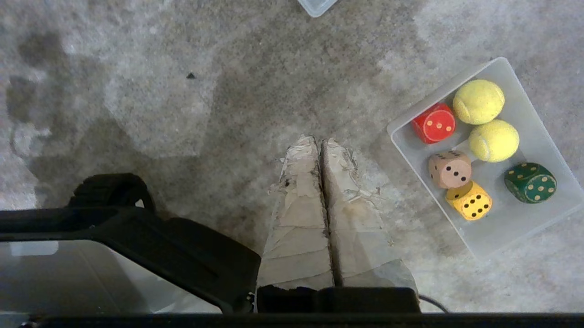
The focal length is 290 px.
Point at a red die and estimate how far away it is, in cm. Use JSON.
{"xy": [434, 124], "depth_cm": 42.5}
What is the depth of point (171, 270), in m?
0.319
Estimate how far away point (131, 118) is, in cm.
50.2
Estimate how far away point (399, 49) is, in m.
0.445
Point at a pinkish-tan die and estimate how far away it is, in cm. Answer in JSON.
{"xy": [450, 169], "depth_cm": 44.2}
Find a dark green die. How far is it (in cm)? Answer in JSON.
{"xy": [530, 183], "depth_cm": 44.2}
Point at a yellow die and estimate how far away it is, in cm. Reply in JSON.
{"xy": [470, 200], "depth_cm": 45.4}
